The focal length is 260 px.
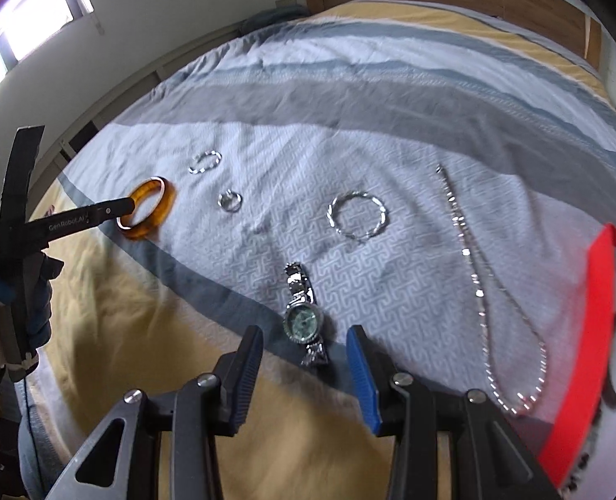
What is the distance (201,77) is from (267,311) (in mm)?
666

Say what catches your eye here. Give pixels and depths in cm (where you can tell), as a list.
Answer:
- small silver ring (230, 202)
- long silver chain (479, 283)
- thin silver bangle (205, 162)
- red-rimmed white box (587, 351)
- twisted silver bracelet (358, 216)
- silver watch (304, 317): 13.7 cm

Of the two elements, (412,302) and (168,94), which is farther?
(168,94)

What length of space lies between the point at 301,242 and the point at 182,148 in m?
0.24

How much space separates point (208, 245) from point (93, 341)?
5.65 inches

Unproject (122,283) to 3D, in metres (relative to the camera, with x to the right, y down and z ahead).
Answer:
(-0.165, 0.027, 0.183)

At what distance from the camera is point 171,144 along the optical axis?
0.30m

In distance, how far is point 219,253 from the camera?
0.17m

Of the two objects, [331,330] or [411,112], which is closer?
[331,330]

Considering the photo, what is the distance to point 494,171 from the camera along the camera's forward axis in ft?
0.55

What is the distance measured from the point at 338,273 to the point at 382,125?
16.6cm

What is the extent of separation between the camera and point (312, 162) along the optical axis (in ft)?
0.67

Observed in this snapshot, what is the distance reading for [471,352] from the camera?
106 mm

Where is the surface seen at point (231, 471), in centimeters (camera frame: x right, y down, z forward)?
(-4.1, 11.7, 9.3)

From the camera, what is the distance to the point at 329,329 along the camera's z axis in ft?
0.43

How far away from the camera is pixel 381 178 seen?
0.18 meters

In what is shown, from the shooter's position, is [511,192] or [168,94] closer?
[511,192]

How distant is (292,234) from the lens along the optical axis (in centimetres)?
16.9
